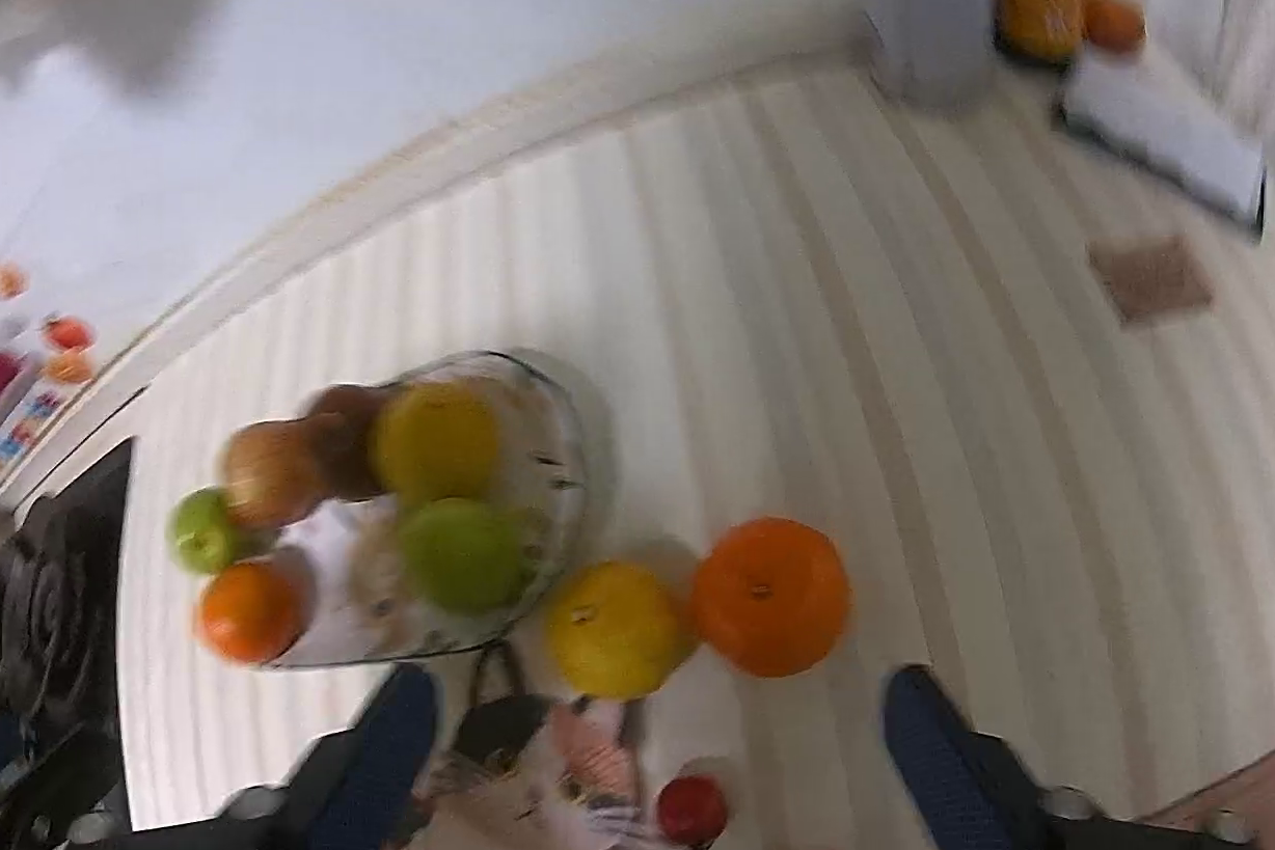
> Check whether the width of the orange located at (x=768, y=596) is under 40 mm. Reply YES or NO.
NO
> Along the viewing direction, how far away is the orange located at (x=768, y=596)?
approx. 232 mm
